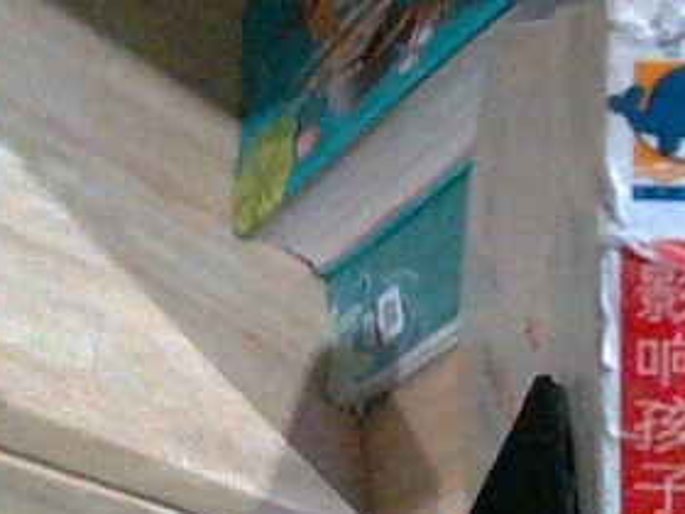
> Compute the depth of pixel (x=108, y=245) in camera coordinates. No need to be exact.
0.31 m from the camera.
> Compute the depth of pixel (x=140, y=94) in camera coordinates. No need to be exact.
0.38 m from the camera.
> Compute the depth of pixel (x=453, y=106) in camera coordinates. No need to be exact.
0.33 m from the camera.
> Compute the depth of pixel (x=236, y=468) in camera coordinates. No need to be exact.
0.29 m from the camera.
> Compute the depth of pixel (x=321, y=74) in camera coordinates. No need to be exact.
0.38 m from the camera.
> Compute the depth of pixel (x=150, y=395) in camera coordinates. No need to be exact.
0.28 m from the camera.
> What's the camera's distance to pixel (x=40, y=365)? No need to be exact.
It's about 0.27 m away.
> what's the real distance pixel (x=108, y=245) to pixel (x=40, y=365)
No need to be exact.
Estimated: 0.06 m.
